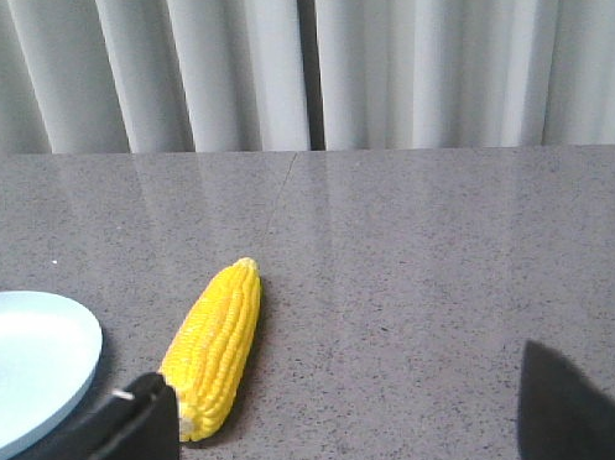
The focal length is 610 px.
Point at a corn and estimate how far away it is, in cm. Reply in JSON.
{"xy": [202, 365], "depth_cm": 37.2}
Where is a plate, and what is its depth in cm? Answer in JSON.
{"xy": [24, 346], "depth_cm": 46.5}
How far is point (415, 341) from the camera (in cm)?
45.0
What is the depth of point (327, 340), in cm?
45.7
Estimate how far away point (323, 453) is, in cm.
36.8
